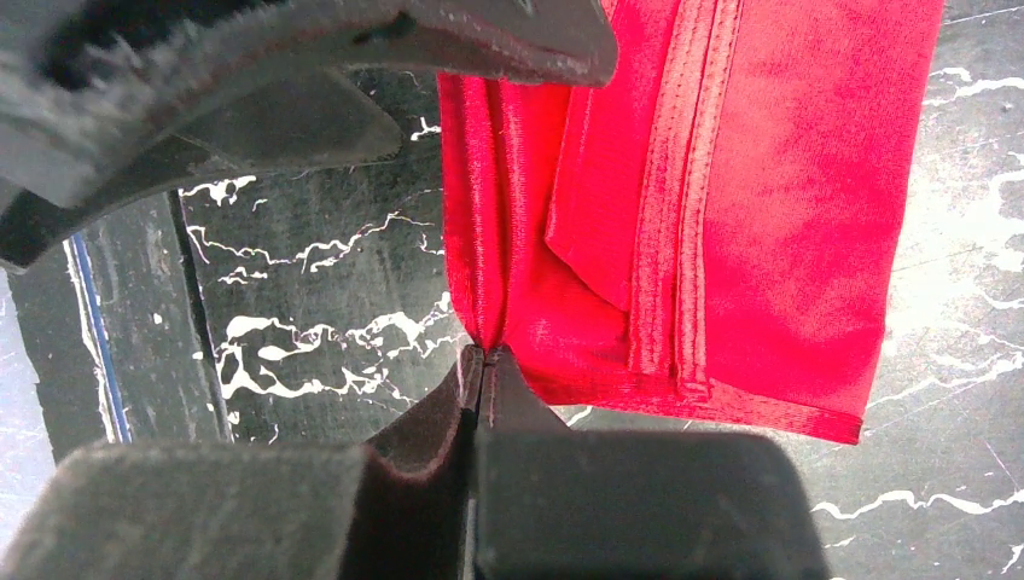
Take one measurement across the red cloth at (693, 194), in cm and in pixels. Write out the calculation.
Real span ≈ 14.3 cm
Edges: (443, 162), (900, 222)
Span in pixels = sqrt((900 - 443)^2 + (222 - 162)^2) = 461 px
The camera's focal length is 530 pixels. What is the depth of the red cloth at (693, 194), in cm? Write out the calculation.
Distance from the camera = focal length * real span / span in pixels = 530 * 14.3 / 461 = 16.4 cm
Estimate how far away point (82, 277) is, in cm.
27.2
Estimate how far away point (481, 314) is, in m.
0.143
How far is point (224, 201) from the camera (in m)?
0.241
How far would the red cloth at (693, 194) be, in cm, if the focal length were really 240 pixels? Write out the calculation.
Distance from the camera = focal length * real span / span in pixels = 240 * 14.3 / 461 = 7.4 cm
